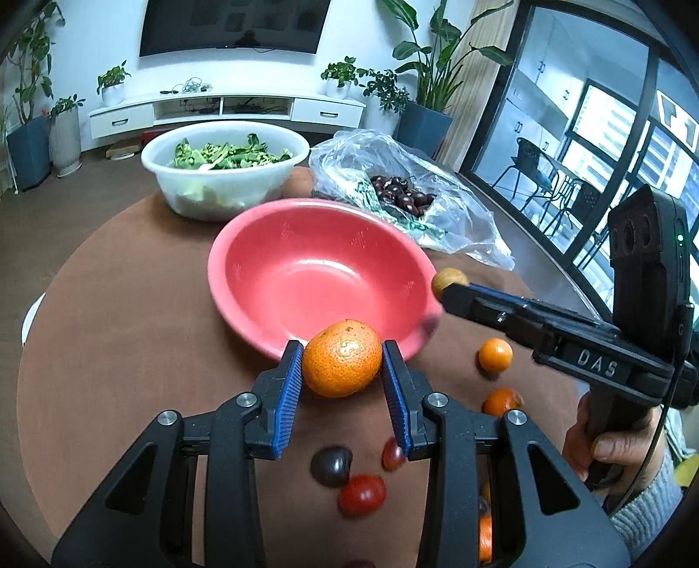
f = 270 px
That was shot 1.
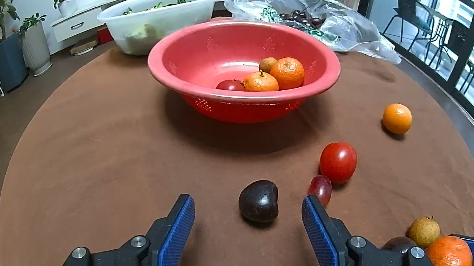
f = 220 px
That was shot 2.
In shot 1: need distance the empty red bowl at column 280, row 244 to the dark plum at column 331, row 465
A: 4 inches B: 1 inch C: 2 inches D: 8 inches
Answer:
D
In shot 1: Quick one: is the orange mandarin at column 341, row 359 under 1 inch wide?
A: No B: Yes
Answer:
A
